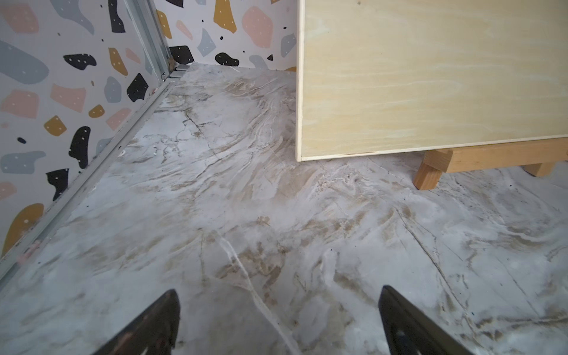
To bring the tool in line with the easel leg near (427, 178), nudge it right.
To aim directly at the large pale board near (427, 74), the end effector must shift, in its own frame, up.
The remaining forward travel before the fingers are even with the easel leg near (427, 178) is 13.0 centimetres.
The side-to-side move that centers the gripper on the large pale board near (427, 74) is 11.4 centimetres right.
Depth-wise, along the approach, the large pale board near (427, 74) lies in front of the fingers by 11.2 centimetres.
